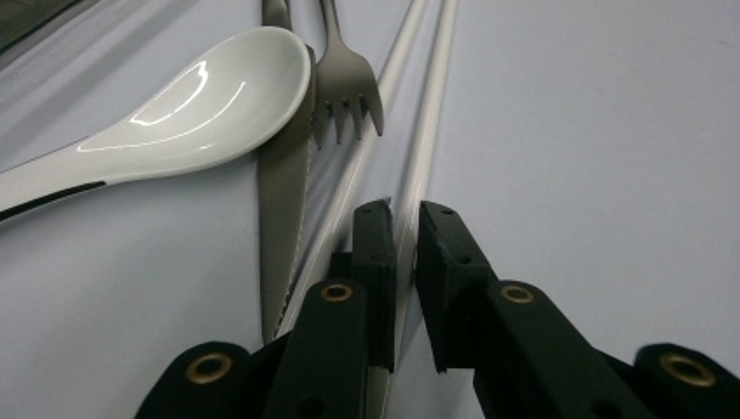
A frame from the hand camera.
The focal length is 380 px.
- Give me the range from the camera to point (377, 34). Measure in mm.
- Somewhere near 155mm.
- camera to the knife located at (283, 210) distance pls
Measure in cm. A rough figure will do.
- Depth: 11cm.
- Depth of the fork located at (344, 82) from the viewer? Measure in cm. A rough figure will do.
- Close to 14cm.
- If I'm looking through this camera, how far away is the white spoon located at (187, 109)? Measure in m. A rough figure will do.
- Somewhere near 0.12m.
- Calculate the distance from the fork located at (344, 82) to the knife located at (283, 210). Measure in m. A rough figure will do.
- That's roughly 0.06m.
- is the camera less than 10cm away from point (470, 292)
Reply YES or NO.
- YES
